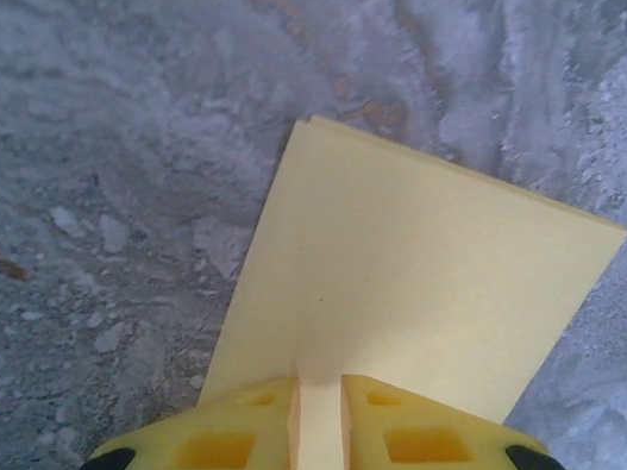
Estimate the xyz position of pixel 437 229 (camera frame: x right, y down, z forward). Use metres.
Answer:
(0.024, -0.001, 0.093)

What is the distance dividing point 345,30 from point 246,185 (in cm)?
2.7

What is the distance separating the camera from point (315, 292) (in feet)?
0.279

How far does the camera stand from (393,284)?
0.094 meters

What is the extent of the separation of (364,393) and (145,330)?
3.8cm

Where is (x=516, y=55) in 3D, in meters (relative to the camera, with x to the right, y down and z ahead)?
(0.038, -0.033, 0.085)

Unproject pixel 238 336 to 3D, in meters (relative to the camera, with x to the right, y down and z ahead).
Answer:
(-0.013, 0.017, 0.081)

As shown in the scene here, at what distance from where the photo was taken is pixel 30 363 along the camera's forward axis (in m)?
0.065

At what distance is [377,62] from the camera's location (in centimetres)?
7.2

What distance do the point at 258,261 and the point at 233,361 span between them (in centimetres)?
2.0

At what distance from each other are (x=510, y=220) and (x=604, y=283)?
6.5cm

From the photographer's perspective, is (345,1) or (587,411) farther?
(587,411)

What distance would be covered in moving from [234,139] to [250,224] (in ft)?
0.045

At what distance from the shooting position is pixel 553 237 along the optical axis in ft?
0.379

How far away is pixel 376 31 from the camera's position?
0.227 ft

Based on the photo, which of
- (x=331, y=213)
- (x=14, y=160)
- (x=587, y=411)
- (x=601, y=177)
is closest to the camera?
(x=14, y=160)

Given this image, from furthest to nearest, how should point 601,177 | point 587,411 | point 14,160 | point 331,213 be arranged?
point 587,411 → point 601,177 → point 331,213 → point 14,160

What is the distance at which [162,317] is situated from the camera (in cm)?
7.2

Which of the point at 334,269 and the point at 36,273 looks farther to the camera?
the point at 334,269

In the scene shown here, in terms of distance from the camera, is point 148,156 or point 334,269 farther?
point 334,269

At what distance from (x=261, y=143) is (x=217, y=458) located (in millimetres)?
49

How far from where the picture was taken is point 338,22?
2.59 inches

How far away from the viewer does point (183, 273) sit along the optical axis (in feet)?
0.232
